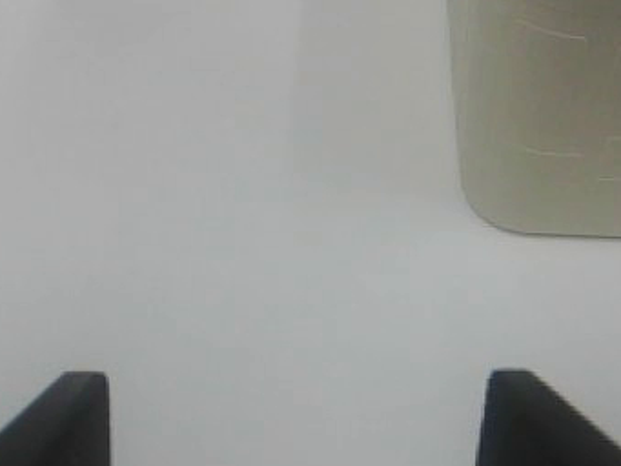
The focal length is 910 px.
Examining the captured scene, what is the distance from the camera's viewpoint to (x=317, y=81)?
0.51 meters

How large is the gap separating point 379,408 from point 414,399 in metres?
0.01

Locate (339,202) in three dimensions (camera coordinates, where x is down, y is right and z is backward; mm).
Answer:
(-15, 15, -453)

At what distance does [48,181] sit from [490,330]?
230 millimetres

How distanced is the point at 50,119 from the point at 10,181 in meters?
0.05

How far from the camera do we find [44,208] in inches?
17.68

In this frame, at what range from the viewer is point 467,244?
0.44 m

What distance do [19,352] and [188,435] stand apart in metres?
0.09

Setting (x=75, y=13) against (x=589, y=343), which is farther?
(x=75, y=13)

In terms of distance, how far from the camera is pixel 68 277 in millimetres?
424

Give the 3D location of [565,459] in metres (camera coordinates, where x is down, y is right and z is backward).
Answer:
(0.023, 0.026, -0.095)

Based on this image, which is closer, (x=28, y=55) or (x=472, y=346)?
(x=472, y=346)

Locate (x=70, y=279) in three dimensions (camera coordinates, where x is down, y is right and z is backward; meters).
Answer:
(0.022, -0.112, -0.423)

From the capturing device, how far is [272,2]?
1.810 feet

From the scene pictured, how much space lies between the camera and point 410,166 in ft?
1.54

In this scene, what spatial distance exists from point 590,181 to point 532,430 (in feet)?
1.04

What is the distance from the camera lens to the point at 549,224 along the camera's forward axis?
1.418 ft

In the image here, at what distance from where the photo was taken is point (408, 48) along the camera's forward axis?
0.53m

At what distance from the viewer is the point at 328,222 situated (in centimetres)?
44.5

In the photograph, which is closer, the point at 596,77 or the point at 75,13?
the point at 596,77

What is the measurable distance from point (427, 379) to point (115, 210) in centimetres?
17.3
